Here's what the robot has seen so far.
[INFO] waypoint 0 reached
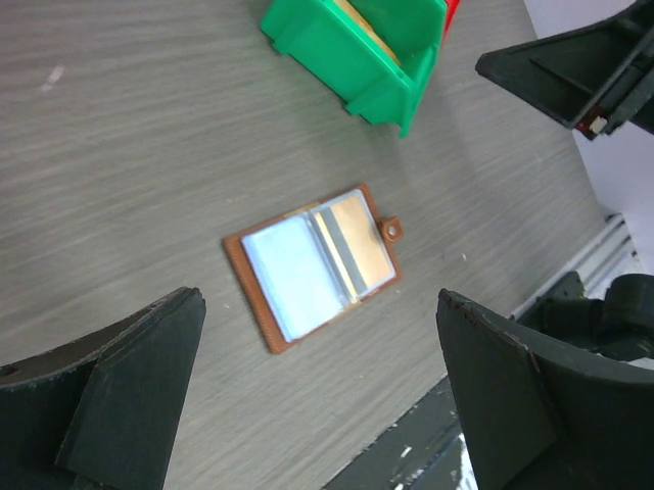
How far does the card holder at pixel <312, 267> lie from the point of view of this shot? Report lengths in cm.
35.1 cm.
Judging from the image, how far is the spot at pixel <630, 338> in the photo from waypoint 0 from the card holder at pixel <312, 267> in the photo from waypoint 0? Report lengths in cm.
34.0 cm.
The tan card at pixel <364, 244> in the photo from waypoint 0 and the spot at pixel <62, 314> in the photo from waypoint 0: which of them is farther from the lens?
The tan card at pixel <364, 244> in the photo from waypoint 0.
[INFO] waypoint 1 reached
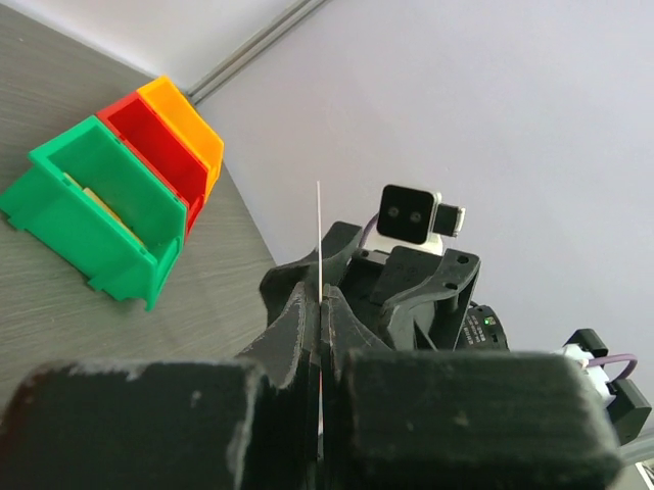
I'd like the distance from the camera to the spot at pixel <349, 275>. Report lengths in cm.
29.1 cm.
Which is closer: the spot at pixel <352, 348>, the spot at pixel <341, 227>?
The spot at pixel <352, 348>.
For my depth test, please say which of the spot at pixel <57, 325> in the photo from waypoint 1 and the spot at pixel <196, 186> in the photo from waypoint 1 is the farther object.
The spot at pixel <196, 186> in the photo from waypoint 1.
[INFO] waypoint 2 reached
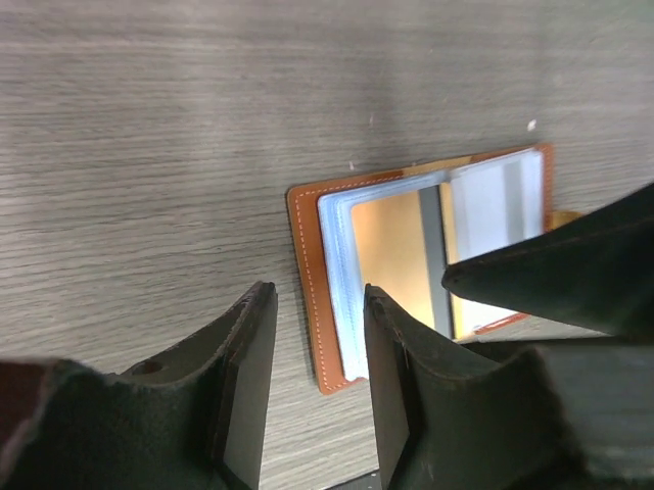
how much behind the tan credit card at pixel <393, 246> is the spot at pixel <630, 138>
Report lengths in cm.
6.6 cm.
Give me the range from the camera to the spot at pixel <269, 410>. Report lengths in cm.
19.5 cm.
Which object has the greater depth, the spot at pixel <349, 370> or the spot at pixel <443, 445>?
The spot at pixel <349, 370>.
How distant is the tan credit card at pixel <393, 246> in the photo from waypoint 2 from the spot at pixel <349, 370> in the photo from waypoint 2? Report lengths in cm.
6.5 cm.
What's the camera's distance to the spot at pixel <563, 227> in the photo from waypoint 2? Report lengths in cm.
13.6 cm.
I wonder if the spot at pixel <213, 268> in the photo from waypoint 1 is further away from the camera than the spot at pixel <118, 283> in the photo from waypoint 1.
Yep.
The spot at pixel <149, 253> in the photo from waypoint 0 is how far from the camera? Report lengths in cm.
29.2 cm.
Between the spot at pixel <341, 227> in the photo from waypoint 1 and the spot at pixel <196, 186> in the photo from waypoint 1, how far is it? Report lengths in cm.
38.1 cm.
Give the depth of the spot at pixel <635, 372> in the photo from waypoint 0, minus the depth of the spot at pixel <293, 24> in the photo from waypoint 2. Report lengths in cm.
-9.5 cm.
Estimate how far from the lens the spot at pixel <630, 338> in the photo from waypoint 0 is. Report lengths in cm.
41.0 cm.
